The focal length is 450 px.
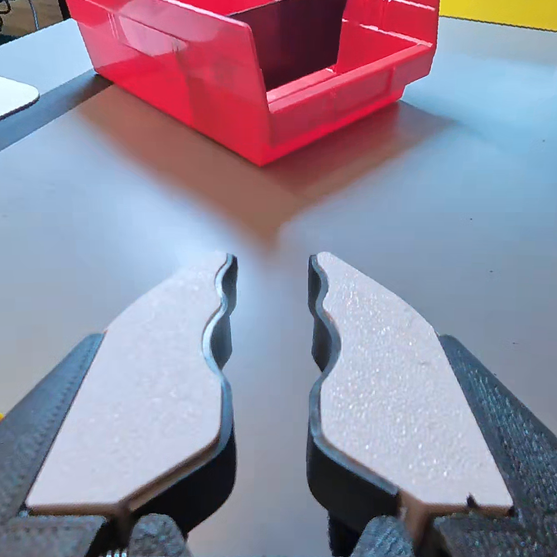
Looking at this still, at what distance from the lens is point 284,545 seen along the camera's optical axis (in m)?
0.167

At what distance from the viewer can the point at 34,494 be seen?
0.205 feet

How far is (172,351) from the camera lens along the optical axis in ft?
0.292

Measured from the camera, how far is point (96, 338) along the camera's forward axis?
9.2cm

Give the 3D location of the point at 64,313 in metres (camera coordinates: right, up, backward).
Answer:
(-0.119, -0.020, -0.247)

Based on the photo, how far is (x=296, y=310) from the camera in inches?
9.88

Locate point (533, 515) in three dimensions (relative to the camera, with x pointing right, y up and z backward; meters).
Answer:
(0.035, -0.033, -0.062)

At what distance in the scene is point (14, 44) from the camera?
542 millimetres

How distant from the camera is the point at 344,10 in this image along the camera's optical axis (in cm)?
44.4

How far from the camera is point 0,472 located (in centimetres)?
6.6

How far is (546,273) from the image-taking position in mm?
276
